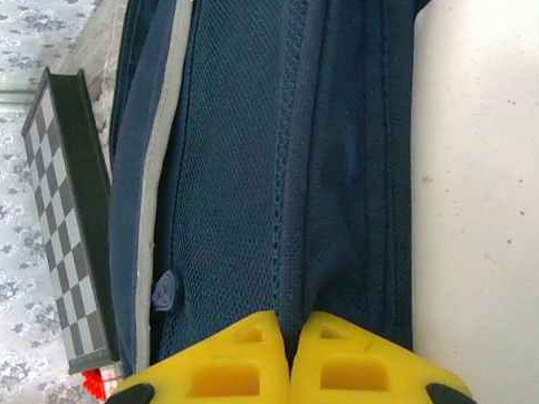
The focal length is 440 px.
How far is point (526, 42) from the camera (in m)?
0.090
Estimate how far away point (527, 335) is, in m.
0.087
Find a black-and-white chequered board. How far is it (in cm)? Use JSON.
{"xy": [58, 142], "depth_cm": 51.8}
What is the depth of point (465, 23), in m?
0.098
